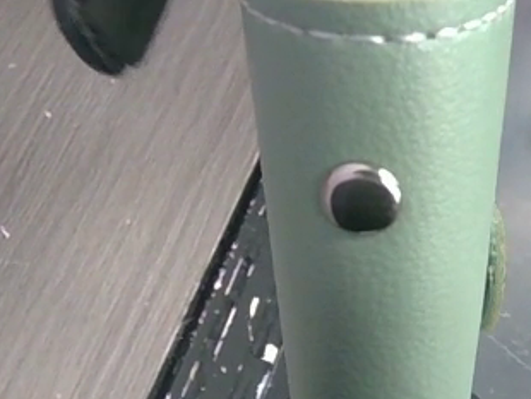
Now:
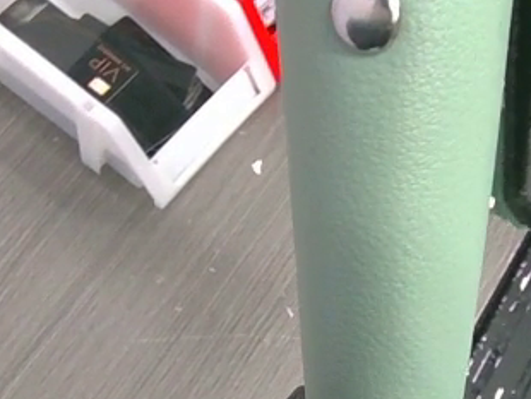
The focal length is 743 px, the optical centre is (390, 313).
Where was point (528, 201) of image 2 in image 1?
moved
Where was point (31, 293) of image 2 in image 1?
out of view
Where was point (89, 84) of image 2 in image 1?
out of view
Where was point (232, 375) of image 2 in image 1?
out of view
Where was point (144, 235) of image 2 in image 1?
out of view
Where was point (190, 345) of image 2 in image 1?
out of view
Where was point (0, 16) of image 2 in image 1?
out of view
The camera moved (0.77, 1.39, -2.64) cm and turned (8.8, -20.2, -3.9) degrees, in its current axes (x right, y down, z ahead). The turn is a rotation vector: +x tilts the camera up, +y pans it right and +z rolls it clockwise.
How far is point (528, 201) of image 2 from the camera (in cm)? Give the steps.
In image 1: it moved, so can't triangulate
Estimated depth ≈ 12.7 cm
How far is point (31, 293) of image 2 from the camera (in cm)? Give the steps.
In image 1: out of view, so can't triangulate
Estimated depth ≈ 44.9 cm
